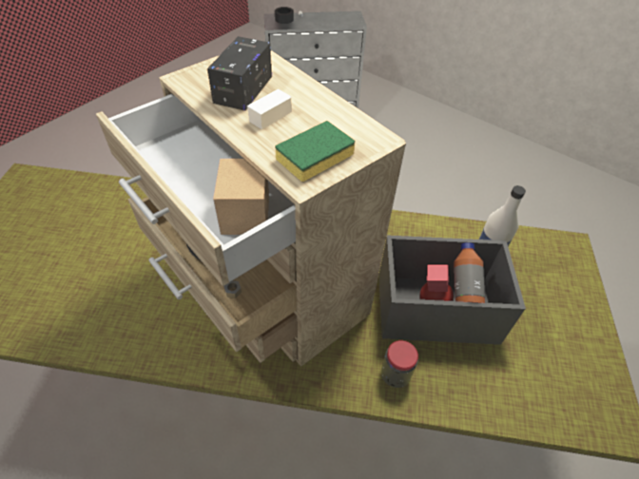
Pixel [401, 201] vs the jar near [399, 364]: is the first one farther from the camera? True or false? true
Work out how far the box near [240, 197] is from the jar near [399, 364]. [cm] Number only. 54.1
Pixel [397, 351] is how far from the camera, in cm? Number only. 104.8
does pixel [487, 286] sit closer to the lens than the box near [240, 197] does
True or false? false
